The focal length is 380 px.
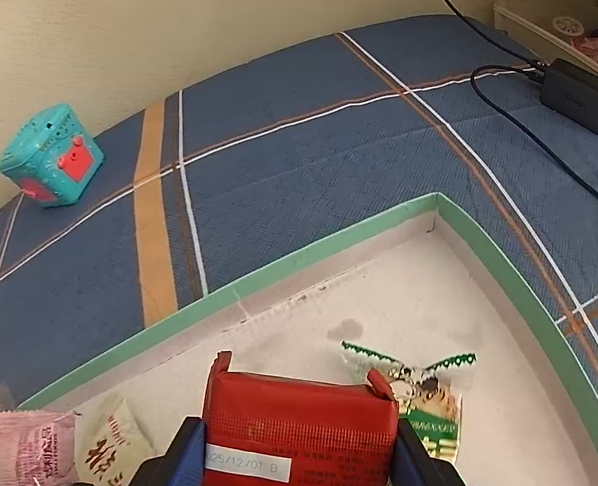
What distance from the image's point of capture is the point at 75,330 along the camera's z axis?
22.9 cm

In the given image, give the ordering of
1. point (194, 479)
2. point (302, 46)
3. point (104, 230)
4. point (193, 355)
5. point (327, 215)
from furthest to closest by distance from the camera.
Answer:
point (302, 46)
point (104, 230)
point (327, 215)
point (193, 355)
point (194, 479)

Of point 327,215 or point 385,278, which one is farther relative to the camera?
point 327,215

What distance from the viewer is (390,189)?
0.771ft

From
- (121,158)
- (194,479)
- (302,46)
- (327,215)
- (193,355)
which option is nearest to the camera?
(194,479)

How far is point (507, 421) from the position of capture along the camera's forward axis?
141mm

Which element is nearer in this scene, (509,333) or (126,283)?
(509,333)

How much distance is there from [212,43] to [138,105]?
117mm

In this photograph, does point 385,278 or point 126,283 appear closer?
point 385,278

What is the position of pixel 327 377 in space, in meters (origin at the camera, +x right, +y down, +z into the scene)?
(0.014, 0.065, 0.174)

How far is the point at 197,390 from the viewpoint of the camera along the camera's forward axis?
18.4cm

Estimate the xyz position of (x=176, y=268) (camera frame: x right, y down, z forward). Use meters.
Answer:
(-0.080, 0.015, 0.237)

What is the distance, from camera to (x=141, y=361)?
19.2cm

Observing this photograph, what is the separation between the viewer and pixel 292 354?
0.185 m

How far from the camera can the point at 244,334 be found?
0.198m

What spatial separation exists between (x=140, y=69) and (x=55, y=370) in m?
0.351

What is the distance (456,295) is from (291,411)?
12.2 centimetres

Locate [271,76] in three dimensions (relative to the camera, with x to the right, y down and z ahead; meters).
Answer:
(-0.027, -0.175, 0.363)

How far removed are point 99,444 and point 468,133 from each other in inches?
12.46

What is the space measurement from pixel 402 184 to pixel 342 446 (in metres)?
0.179

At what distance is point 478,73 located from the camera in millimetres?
306

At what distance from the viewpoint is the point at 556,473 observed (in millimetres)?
119

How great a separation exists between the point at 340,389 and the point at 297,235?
0.135 metres
